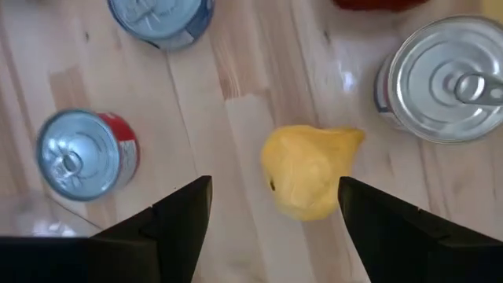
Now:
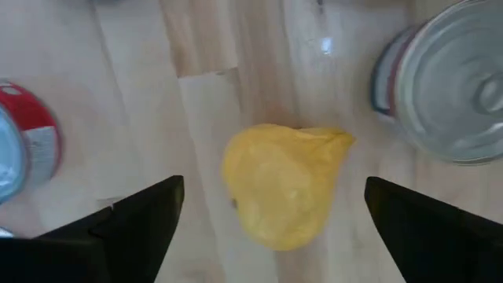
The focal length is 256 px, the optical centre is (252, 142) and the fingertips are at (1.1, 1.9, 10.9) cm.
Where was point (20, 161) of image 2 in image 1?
[117, 163]
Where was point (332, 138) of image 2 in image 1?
[345, 133]
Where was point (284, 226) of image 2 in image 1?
[310, 197]
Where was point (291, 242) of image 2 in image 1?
[317, 209]
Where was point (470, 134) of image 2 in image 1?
[456, 119]
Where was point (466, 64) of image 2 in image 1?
[441, 67]
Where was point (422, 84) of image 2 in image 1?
[410, 85]
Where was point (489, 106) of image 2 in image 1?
[468, 97]
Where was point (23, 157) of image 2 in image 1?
[118, 161]
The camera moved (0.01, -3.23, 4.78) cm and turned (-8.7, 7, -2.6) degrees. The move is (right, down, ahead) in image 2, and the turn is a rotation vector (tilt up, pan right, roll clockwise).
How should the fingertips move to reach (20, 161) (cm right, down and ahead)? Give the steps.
In image 1: (117, 163)
Lens distortion: small
Without the rotation = (117, 163) rotated by (8.7, -7, 2.6) degrees = (74, 117)
Parallax in x = 74 - 20 = 54 px
Pixels from centre = 74 - 252 = -178 px
Depth = (focal length * move right - pixels from centre * move ahead) / parallax = (256 * 0.01 - (-178) * 4.78) / 54 = (2.56 - (-850.84)) / 54 = 853.4 / 54 = 15.8 cm
Right of the camera ~ -14.5 cm
Down from the camera ~ 1.2 cm
From the fingertips = (right, down, depth) - fingertips = (-14.5, 1.2, 15.8) - (1.1, 1.9, 10.9) = (-15.6, -0.7, 4.9) cm
Is that point where the fingertips would close? no
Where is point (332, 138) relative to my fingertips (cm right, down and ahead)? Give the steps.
In image 1: (345, 133)
Lens distortion: small
Without the rotation = (345, 133) rotated by (8.7, -7, 2.6) degrees = (313, 98)
Parallax in y = 98 - 138 = -40 px
Pixels from centre = 98 - 142 = -44 px
Depth = (focal length * move down - pixels from centre * move ahead) / parallax = (256 * (-3.23) - (-44) * 4.78) / (-40) = (-826.88 - (-210.32)) / (-40) = -616.56 / (-40) = 15.4 cm
Right of the camera = (x - centre x) * depth / focal length = (332 - 252) * 15.4 / 256 = 4.8 cm
Down from the camera = (y - centre y) * depth / focal length = (138 - 142) * 15.4 / 256 = -0.2 cm
From the fingertips = (right, down, depth) - fingertips = (4.8, -0.2, 15.4) - (1.1, 1.9, 10.9) = (3.7, -2.1, 4.5) cm
Is that point where the fingertips would close? no
